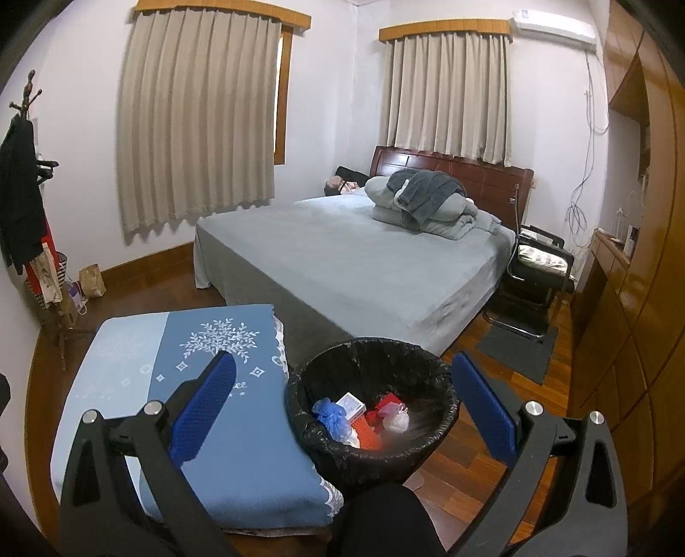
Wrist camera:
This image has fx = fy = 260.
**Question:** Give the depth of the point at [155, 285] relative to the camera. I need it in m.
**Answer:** That's 1.788 metres.

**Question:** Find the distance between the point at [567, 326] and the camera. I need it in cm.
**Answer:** Somewhere near 150.0 centimetres.

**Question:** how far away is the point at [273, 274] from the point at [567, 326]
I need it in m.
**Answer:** I'd say 2.146 metres.

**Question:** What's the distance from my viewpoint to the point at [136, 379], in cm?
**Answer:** About 43.2 centimetres from the camera.

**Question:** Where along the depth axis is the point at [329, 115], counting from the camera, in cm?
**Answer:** I'd estimate 271.8 centimetres.

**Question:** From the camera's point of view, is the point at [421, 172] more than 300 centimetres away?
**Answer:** No

